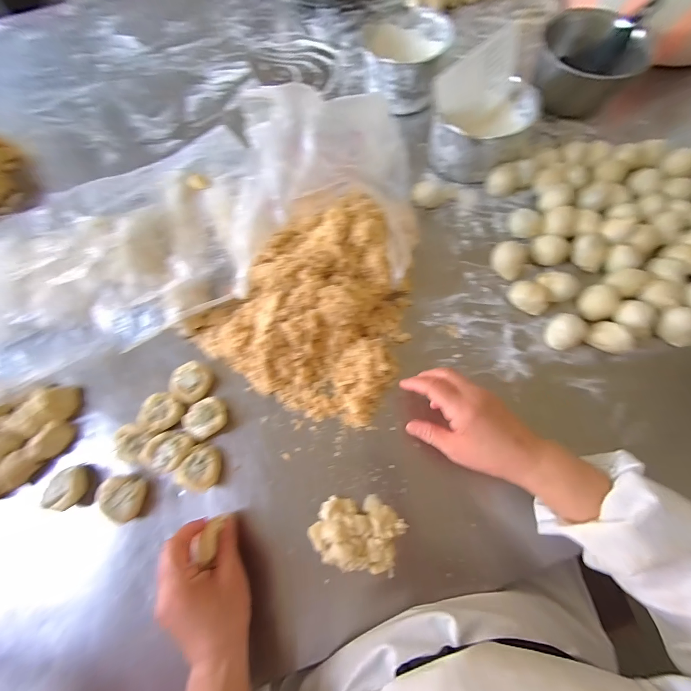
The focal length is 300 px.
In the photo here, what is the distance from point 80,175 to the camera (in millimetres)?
568

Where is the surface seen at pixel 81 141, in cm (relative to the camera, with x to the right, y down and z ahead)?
(-51.4, -39.6, 59.2)

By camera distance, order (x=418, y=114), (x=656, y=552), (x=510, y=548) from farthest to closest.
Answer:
(x=418, y=114), (x=510, y=548), (x=656, y=552)

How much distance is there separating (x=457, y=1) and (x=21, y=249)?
0.984 m

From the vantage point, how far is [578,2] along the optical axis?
1.964ft

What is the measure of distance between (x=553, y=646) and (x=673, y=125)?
2.833 ft

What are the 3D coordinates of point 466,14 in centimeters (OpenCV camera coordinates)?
(27.0, -74.1, 68.1)

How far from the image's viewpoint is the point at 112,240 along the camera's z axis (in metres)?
0.461

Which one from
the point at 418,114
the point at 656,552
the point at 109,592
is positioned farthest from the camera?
the point at 418,114

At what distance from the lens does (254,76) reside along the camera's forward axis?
63.4cm

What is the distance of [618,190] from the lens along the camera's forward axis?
0.464 meters

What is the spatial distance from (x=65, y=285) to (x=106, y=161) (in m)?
0.305

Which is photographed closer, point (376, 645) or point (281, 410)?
point (376, 645)

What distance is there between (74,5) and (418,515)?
4.505 ft

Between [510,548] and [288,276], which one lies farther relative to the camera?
[510,548]

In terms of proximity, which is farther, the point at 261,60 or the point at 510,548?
the point at 261,60

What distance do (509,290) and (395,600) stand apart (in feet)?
1.553

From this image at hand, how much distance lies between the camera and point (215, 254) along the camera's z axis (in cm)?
45.5

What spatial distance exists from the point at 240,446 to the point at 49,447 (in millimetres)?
248

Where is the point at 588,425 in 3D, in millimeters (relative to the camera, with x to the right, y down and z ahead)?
(308, 101, 386)

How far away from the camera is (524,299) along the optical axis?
1.384 feet

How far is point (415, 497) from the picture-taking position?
1.606 ft

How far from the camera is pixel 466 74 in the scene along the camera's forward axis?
41.0 cm
